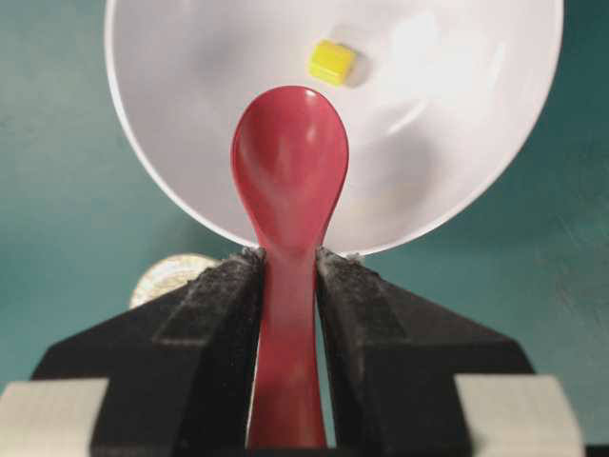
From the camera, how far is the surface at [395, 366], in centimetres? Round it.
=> 8 cm.
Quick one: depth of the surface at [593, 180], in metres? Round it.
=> 0.25 m.
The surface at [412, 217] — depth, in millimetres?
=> 206 mm.
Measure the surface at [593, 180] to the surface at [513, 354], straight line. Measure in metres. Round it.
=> 0.20 m.
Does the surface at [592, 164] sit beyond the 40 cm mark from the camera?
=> No.
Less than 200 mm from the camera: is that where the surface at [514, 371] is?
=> Yes.
